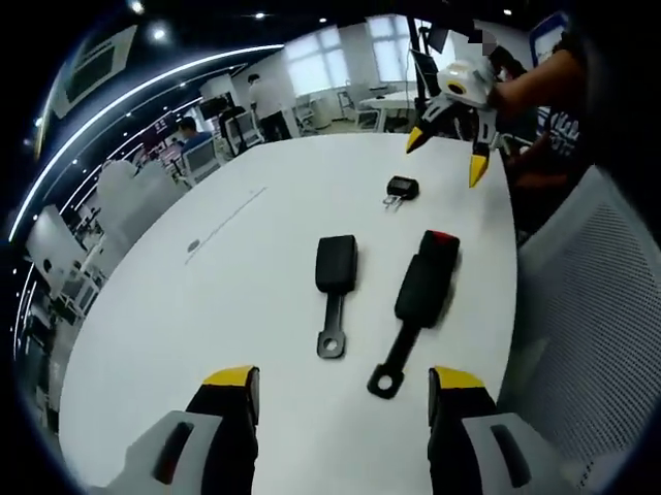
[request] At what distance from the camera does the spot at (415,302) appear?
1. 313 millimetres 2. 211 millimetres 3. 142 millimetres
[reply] 2
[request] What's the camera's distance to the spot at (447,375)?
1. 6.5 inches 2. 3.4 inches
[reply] 2
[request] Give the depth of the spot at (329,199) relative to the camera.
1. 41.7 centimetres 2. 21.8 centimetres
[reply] 1
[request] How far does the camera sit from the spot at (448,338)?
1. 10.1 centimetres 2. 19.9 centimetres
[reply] 2
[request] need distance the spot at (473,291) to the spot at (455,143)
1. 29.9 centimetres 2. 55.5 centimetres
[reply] 2
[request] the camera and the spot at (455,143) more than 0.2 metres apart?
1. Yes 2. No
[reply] 1
